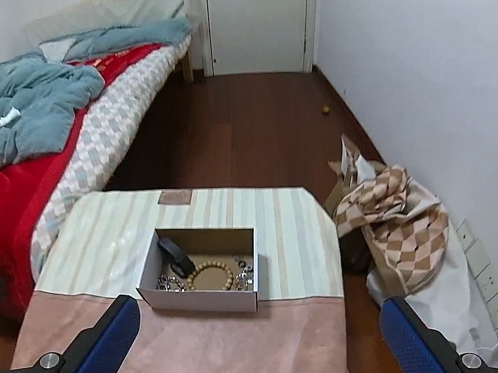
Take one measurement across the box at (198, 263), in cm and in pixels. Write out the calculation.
True size ≈ 13.9 cm
Edge pixels: (198, 228), (198, 311)
Size in the image = 311 - 228 = 83 px
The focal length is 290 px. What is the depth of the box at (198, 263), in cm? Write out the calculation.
Depth = focal length * true size / size in the image = 290 * 13.9 / 83 = 48.6 cm
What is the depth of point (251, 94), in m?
2.038
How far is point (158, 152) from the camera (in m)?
1.549
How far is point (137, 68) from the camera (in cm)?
123.4
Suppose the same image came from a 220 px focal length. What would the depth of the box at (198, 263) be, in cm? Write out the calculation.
Depth = focal length * true size / size in the image = 220 * 13.9 / 83 = 36.8 cm
